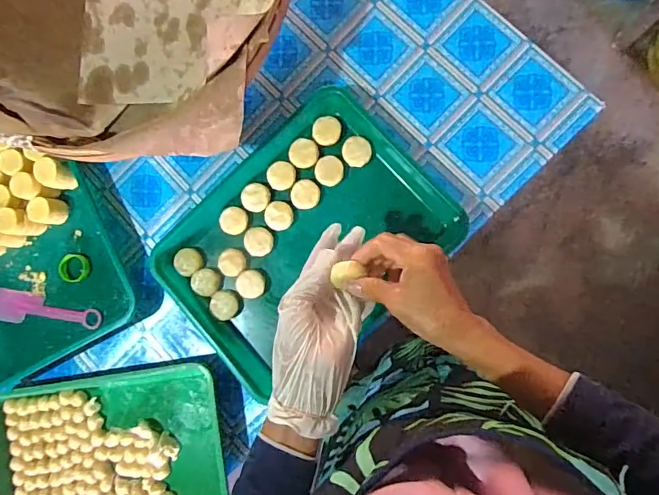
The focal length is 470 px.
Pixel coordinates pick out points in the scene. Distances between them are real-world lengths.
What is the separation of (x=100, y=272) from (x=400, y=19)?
22.51 inches

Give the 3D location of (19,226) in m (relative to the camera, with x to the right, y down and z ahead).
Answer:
(-0.461, -0.031, 0.683)

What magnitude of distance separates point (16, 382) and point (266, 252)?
429 millimetres

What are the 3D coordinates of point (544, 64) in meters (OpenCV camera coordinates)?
(0.283, -0.242, 0.631)

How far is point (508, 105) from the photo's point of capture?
0.64 m

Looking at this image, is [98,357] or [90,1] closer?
[90,1]

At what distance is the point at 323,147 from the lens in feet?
2.13

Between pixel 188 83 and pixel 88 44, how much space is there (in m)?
0.14

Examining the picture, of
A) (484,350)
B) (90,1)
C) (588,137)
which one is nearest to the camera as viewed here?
(484,350)

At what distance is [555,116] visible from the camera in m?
0.63

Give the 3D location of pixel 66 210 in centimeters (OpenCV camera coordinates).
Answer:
(-40.2, -5.7, 70.3)

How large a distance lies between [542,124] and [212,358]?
1.820 ft

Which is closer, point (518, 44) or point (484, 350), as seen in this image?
point (484, 350)

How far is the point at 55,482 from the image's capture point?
67.3cm

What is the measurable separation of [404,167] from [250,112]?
236 millimetres

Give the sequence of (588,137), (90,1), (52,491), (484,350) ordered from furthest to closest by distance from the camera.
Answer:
(588,137), (52,491), (90,1), (484,350)

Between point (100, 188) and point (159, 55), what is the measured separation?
23.3 cm

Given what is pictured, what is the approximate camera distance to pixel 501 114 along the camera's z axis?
2.085 ft

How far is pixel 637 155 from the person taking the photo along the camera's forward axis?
4.235ft

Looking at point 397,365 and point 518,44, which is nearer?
point 518,44

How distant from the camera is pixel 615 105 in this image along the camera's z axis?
1283 millimetres

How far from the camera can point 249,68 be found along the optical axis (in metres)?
0.53

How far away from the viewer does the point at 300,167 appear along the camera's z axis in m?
0.66
